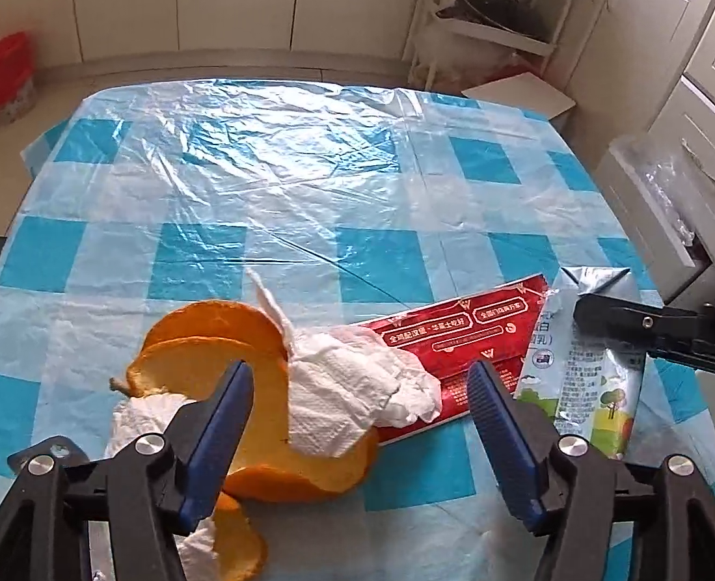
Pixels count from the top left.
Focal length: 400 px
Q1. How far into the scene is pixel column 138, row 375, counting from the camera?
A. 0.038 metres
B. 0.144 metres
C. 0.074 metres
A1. B

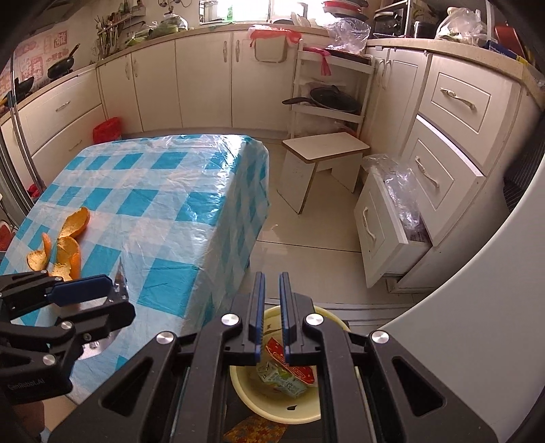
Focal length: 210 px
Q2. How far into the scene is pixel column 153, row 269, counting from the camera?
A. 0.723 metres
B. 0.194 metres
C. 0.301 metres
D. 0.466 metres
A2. B

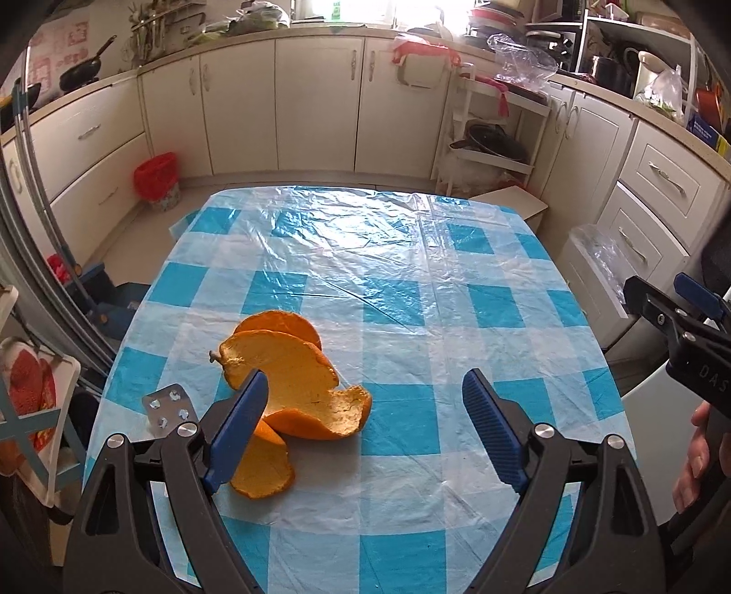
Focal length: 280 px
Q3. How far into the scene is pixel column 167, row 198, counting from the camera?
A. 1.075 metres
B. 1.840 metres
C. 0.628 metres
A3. A

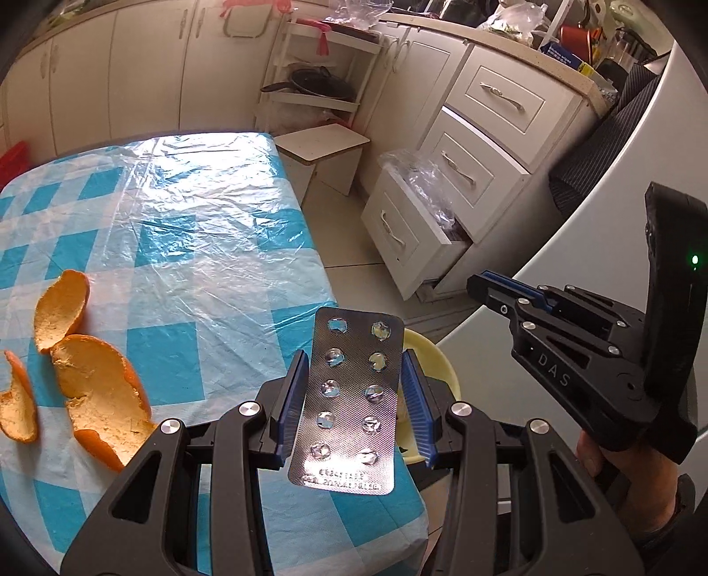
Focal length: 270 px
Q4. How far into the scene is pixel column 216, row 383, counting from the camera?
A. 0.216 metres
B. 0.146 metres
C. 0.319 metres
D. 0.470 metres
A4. B

